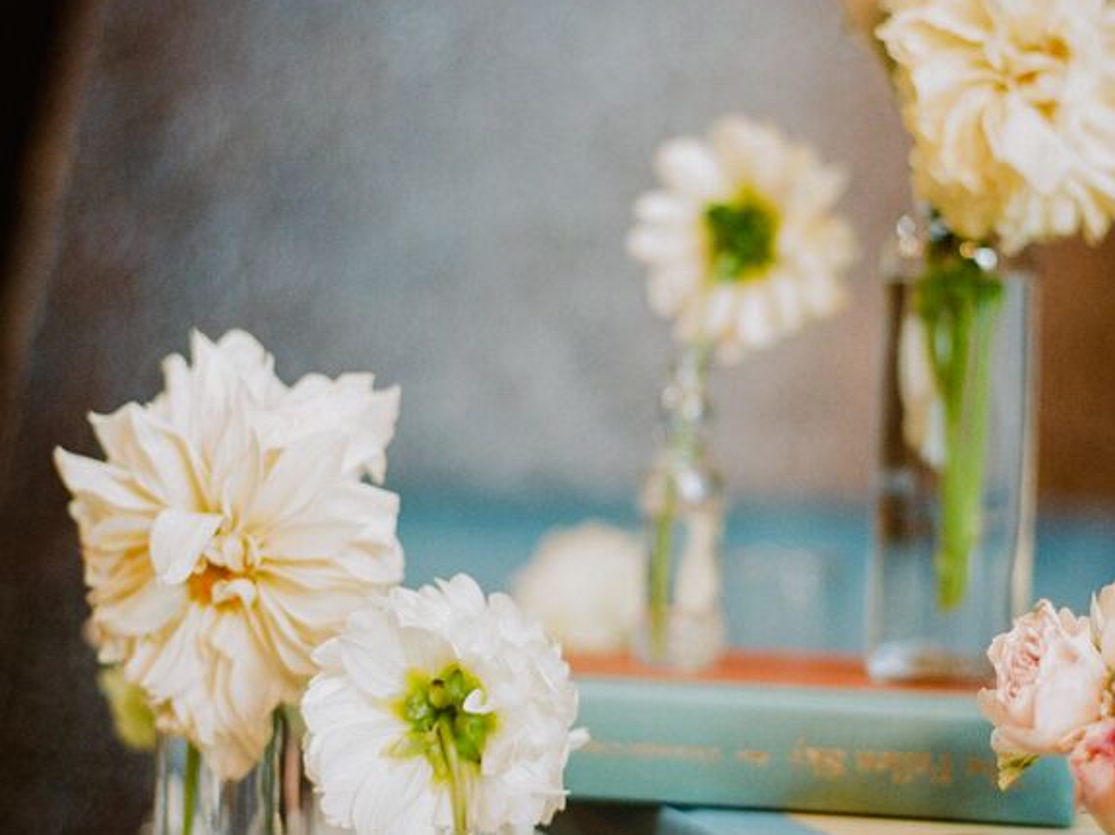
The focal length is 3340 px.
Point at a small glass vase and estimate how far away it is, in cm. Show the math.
Pixel: (953, 454)
Edge pixels: (941, 675), (960, 241)
Size in pixels = sqrt((960 - 941)^2 + (675 - 241)^2) = 434 px
Actual size ≈ 16.7 cm
Depth = focal length * actual size / size in pixels = 3340 * 16.7 / 434 = 128.5 cm
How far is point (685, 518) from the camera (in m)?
1.365
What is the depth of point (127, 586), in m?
1.089
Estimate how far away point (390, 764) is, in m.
1.029
